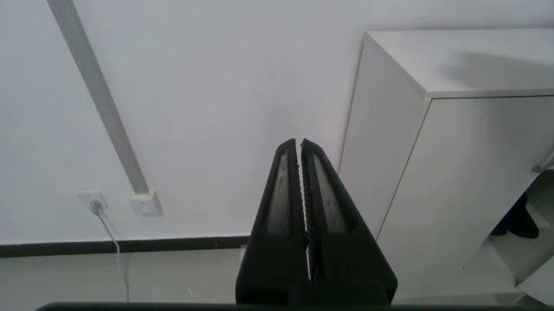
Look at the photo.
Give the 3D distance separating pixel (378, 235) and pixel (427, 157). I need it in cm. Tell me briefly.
Estimated: 18.3 cm.
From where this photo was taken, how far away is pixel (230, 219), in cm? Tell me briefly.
Approximately 85.8 cm.
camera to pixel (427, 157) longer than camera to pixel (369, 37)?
No
